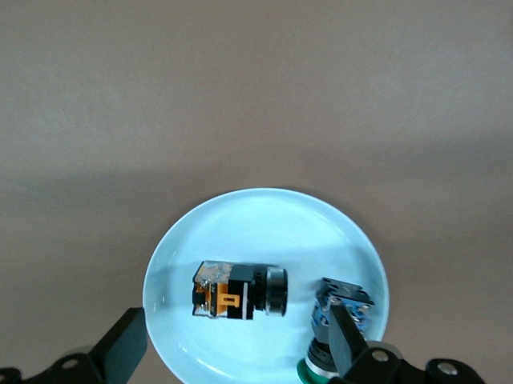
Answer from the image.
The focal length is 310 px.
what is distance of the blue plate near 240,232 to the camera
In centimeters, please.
23.8

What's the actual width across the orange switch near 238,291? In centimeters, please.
4.0

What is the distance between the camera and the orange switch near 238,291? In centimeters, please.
21.0

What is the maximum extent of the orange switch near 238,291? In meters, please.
0.065

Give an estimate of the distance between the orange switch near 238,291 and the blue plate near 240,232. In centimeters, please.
4.7

